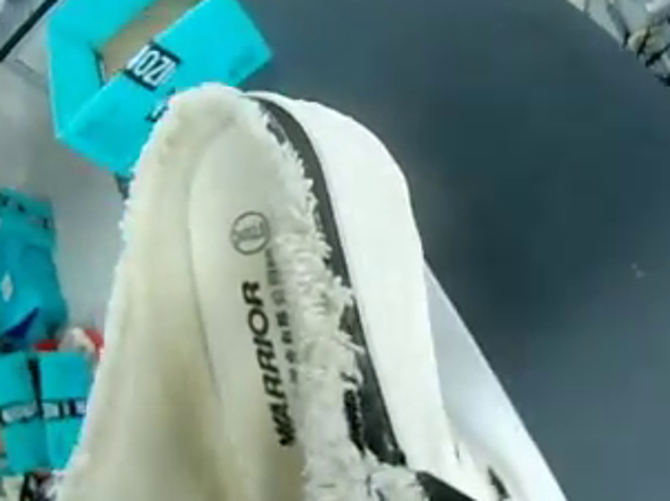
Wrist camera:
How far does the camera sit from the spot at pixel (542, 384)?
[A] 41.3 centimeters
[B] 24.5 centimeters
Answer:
[A]
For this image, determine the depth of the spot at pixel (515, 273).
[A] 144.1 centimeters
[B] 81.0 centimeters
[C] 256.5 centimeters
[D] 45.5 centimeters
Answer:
[D]
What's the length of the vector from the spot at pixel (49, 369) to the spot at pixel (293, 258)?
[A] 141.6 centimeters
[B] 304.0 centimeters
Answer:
[A]
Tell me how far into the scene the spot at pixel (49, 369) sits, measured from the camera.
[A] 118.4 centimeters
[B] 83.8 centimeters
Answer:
[A]
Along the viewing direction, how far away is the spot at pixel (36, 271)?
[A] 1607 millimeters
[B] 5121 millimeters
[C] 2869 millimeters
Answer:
[A]
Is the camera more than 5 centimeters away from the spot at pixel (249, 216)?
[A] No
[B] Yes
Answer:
[B]
